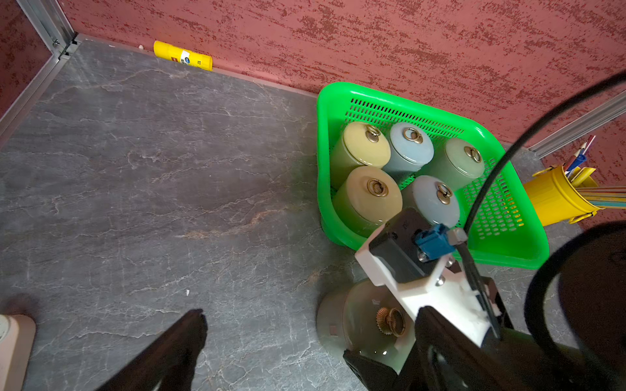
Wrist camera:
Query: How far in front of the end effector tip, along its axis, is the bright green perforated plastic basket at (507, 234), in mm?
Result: 245 mm
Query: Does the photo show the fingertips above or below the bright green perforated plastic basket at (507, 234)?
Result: below
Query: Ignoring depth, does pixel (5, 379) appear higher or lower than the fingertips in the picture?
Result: lower
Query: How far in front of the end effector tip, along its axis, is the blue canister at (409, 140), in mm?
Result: 280 mm
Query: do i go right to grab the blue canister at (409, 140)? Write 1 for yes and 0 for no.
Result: 1
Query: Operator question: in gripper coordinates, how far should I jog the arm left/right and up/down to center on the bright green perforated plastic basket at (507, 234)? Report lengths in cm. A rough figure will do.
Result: 34 cm right, then 14 cm down
